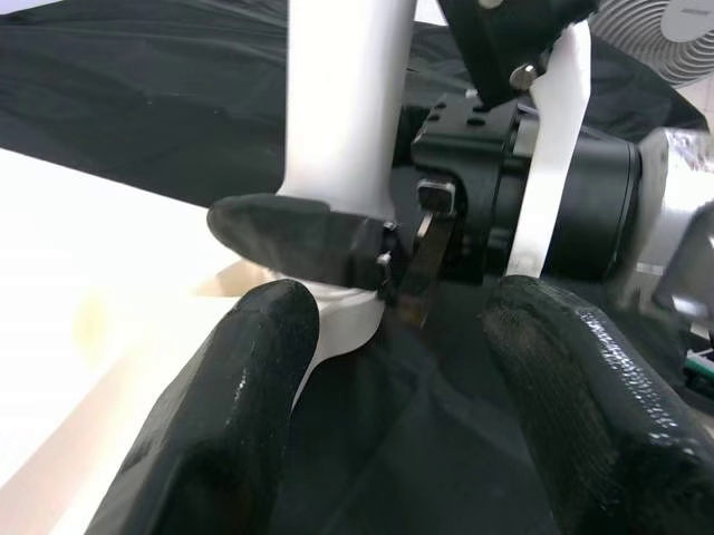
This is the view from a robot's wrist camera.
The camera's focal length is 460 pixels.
**Question:** Distance from the surface at (295,88) to the surface at (353,407)? Tell me briefly.
**Answer:** About 11.9 cm apart.

**Question:** What depth does the camera see the surface at (357,188) at? Tell me briefly.
**Answer:** About 13.9 cm from the camera.

**Question:** Looking at this photo, what's the depth of the surface at (295,88)? Tell me briefly.
**Answer:** Approximately 13.9 cm.

**Question:** Of the surface at (409,294) and the surface at (353,407), which one is farther from the camera? Tell me briefly.
**Answer:** The surface at (353,407) is further.

